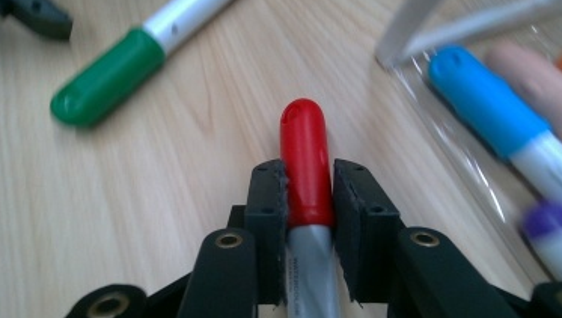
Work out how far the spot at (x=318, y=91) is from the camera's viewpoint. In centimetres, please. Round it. 14cm
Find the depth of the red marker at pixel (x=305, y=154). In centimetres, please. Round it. 9cm
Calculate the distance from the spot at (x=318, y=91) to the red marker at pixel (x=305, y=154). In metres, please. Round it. 0.05m
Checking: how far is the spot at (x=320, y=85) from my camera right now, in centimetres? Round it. 14cm
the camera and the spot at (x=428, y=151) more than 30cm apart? nope
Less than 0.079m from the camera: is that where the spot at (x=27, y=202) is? nope
